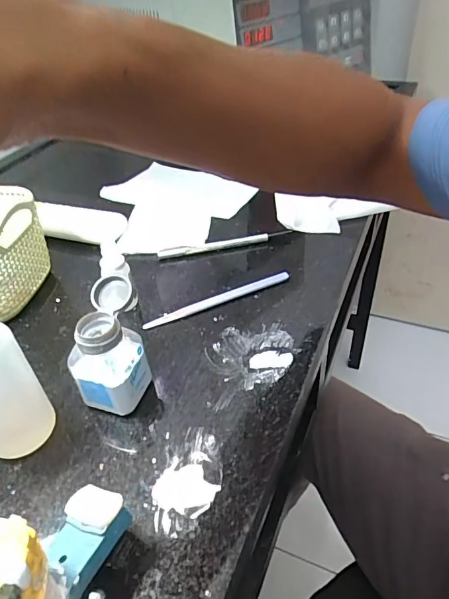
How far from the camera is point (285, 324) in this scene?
1.217 ft

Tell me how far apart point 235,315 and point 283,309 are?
4.2 centimetres

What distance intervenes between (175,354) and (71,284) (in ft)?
0.504

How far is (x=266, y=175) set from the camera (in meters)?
0.258

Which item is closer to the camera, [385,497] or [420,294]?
[385,497]

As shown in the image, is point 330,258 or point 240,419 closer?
point 240,419

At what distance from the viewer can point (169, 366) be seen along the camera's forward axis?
0.347 metres

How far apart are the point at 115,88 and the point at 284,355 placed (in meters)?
0.239

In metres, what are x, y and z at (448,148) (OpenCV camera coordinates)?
(0.129, -0.087, 0.254)

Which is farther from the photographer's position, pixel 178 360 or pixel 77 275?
pixel 77 275

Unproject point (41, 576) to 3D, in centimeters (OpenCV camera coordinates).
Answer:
(-7.6, 11.6, 18.4)

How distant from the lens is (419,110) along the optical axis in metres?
0.276

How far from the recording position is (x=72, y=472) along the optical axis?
0.285 m

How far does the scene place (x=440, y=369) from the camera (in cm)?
137.9

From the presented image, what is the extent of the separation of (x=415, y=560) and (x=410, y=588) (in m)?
0.029

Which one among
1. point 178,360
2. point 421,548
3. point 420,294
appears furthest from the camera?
point 420,294

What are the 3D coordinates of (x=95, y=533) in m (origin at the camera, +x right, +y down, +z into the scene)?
(-0.065, 0.118, 0.222)

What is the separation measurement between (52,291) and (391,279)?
1132 mm

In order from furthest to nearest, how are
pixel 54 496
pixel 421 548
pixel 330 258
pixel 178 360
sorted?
pixel 421 548 → pixel 330 258 → pixel 178 360 → pixel 54 496

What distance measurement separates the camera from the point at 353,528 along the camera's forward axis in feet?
1.796

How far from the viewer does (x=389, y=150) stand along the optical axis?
28.3 cm

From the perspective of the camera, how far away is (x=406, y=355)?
1401 millimetres

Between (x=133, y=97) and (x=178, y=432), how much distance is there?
21.4cm
